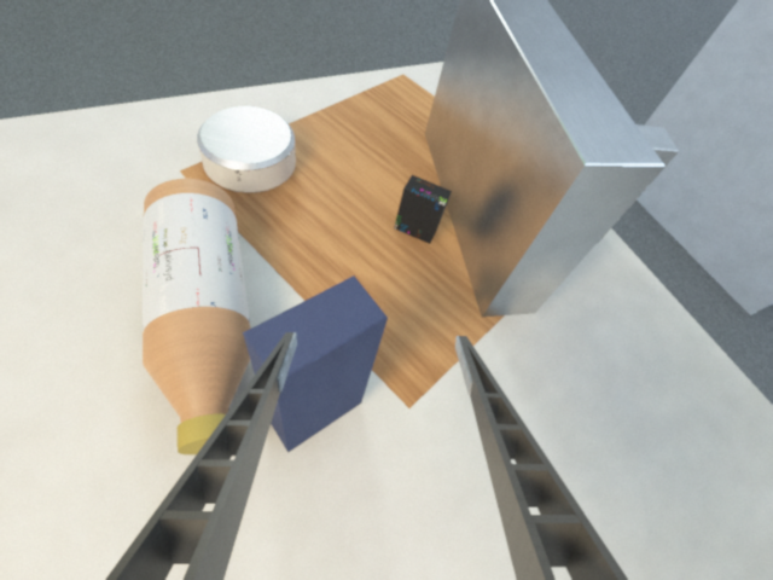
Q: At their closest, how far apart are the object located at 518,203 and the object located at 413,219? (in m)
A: about 0.017 meters
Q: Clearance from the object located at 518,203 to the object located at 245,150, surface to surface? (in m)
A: about 0.143 meters
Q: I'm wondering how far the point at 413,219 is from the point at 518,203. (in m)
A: about 0.109 meters
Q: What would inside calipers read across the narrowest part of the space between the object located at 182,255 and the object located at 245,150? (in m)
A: about 0.043 meters
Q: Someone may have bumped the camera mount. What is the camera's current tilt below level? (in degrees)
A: about 56 degrees
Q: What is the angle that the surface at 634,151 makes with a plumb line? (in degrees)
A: about 90 degrees
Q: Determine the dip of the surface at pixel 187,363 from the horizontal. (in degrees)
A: about 29 degrees
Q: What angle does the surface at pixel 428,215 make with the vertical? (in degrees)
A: about 0 degrees
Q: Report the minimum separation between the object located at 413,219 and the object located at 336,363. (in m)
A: about 0.147 meters
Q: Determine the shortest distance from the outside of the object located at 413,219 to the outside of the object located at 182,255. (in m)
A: about 0.134 meters
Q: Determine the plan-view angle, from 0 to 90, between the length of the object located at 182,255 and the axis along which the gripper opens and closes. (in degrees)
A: about 74 degrees
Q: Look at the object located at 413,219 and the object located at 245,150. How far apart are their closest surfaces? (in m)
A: about 0.111 meters
